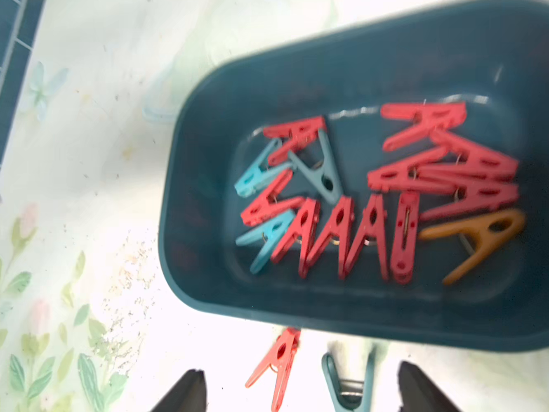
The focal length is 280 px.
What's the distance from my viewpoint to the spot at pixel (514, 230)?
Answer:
Approximately 0.159 meters
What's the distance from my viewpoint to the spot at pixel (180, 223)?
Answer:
Approximately 0.218 meters
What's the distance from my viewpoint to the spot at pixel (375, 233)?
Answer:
Approximately 0.192 meters
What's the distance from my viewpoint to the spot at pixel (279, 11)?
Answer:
Approximately 0.301 meters
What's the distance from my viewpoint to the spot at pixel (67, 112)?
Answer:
Approximately 0.436 meters
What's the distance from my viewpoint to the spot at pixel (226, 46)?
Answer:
Approximately 0.324 meters
